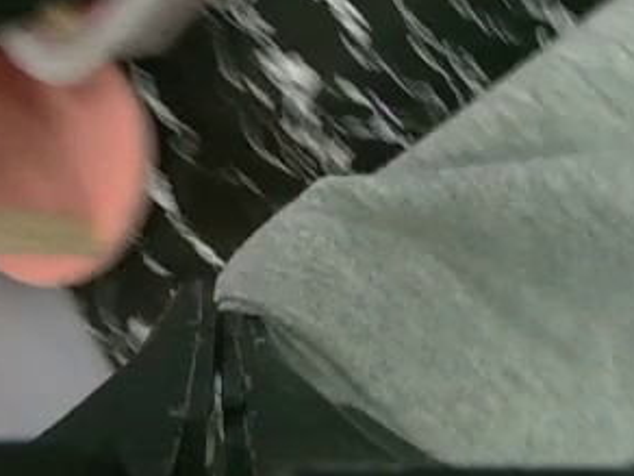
**Depth-wise, which is further back, point (179, 387) or point (444, 14)?**
point (444, 14)

**What distance separates point (311, 451) from point (168, 35), in centimeters? Number only.**
51

**what is distance of point (168, 35) to the camera
(in centimeters) Number only.**
56

